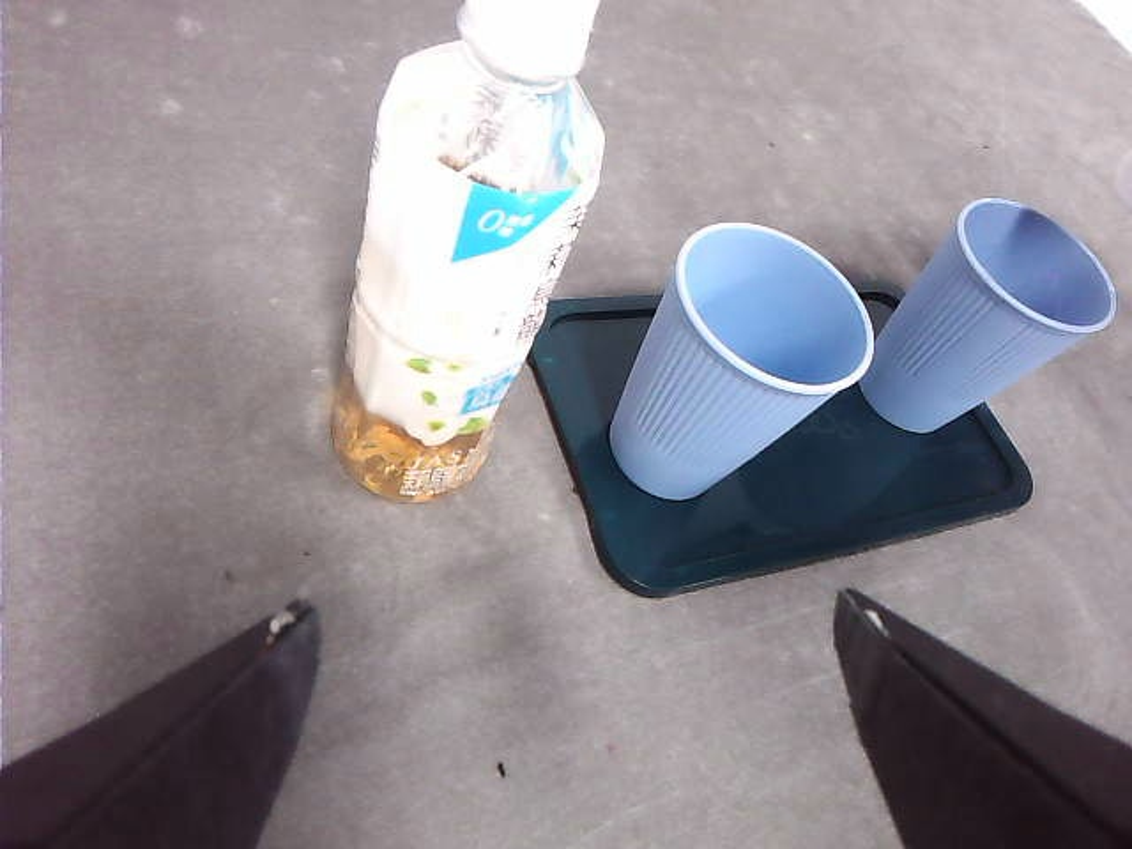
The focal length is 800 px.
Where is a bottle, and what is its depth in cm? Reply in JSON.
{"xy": [489, 145], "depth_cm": 20.0}
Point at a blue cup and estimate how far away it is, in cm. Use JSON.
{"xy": [761, 331], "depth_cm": 35.0}
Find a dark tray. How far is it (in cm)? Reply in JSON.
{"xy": [846, 485], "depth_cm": 40.9}
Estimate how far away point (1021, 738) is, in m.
0.079
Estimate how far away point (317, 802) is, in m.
0.268
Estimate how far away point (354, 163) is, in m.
0.431
